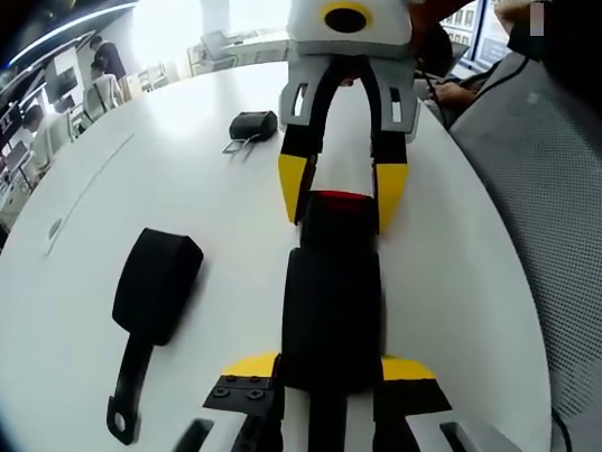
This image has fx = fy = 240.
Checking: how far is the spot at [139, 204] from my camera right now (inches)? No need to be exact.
8 in
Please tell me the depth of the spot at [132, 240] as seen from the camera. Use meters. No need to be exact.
0.18 m
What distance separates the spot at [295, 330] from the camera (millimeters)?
99 mm
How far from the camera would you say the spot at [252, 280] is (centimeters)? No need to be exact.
15 cm
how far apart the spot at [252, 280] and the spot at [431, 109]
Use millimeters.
397 mm
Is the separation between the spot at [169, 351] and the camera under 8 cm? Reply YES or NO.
NO
